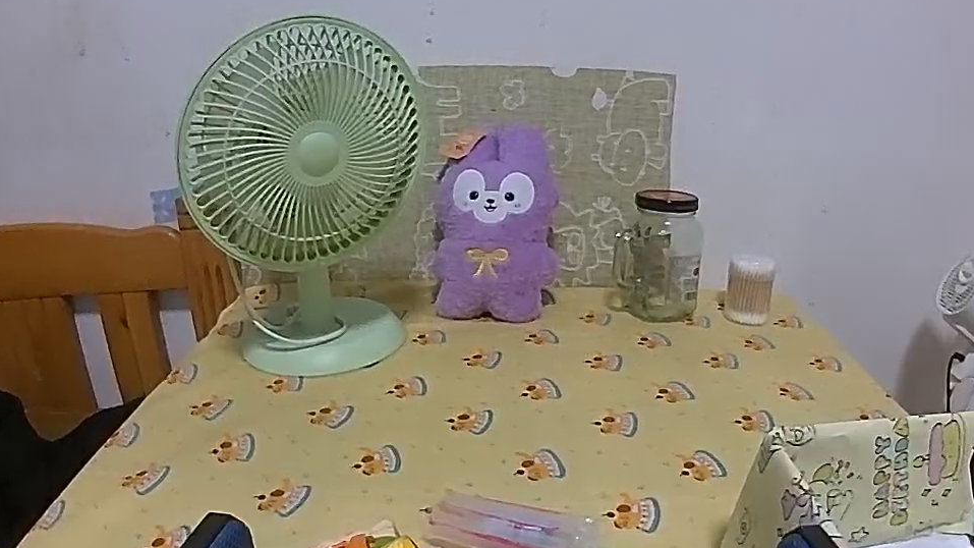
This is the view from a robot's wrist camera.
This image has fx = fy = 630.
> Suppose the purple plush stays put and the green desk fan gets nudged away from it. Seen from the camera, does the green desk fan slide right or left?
Left
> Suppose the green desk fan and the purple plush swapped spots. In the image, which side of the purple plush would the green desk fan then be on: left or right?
Right
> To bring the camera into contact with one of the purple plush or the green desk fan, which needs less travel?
The green desk fan
